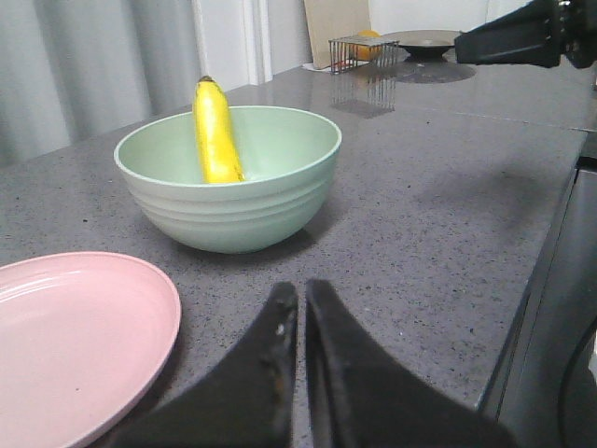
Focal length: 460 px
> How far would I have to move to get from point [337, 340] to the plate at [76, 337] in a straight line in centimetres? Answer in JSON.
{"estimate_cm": 29.6}
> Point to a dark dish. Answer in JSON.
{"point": [424, 42]}
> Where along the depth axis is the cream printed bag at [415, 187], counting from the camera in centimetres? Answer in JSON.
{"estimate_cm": null}
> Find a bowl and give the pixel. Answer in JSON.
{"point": [238, 215]}
